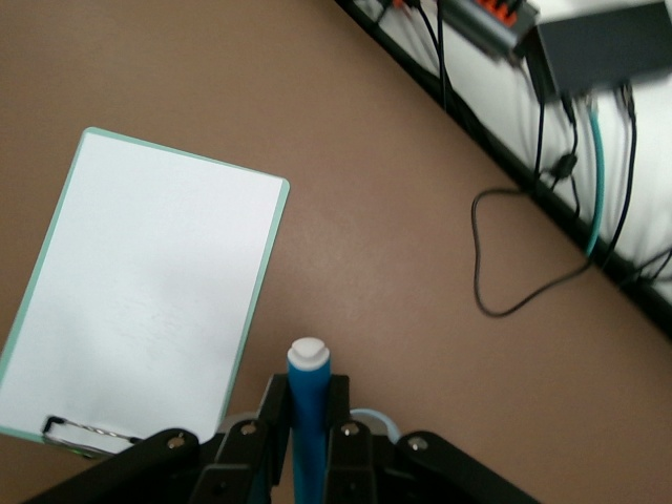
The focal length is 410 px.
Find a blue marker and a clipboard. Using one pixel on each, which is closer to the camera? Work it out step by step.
Blue marker: pixel (309, 364), depth: about 14.0 cm
Clipboard: pixel (124, 347), depth: about 39.5 cm
Compare the depths: 14.0 < 39.5
Answer: blue marker
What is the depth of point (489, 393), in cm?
40.5
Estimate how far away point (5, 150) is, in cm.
41.6
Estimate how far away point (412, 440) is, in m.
0.112
